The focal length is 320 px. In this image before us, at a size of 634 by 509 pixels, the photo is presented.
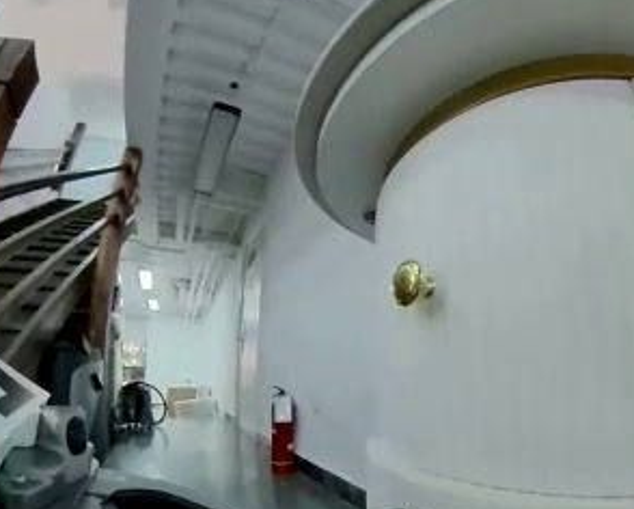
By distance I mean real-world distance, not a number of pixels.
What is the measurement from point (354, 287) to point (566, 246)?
1.294 m

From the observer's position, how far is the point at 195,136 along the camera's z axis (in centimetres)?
314.4

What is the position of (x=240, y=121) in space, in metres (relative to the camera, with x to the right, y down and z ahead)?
(-0.678, -1.146, 2.969)

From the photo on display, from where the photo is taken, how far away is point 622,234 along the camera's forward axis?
0.112 m

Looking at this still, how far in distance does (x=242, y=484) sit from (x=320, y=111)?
172.9cm

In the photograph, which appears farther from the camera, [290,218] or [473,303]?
[290,218]

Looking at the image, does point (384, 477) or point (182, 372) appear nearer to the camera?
point (384, 477)

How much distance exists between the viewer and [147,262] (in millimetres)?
4722

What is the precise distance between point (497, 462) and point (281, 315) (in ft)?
7.425

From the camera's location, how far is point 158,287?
4.633m

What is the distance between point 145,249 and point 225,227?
4.158ft

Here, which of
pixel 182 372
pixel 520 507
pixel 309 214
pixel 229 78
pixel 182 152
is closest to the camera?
pixel 520 507

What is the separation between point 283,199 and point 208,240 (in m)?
2.110

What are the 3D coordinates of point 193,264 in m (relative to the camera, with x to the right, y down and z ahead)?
(-1.760, 0.091, 4.825)

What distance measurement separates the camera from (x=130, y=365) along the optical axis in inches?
164.31

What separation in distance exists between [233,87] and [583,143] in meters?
2.881

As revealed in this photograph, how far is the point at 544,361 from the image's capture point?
0.117 meters

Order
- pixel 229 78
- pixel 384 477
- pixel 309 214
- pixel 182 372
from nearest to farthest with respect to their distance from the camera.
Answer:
pixel 384 477 → pixel 309 214 → pixel 229 78 → pixel 182 372

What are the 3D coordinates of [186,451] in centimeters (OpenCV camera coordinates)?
(-103.7, 134.7, 212.5)

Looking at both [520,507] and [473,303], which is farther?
[473,303]

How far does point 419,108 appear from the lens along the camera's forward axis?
0.788ft

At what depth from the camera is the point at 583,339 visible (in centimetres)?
10.8

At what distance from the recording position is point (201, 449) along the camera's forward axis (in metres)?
2.214
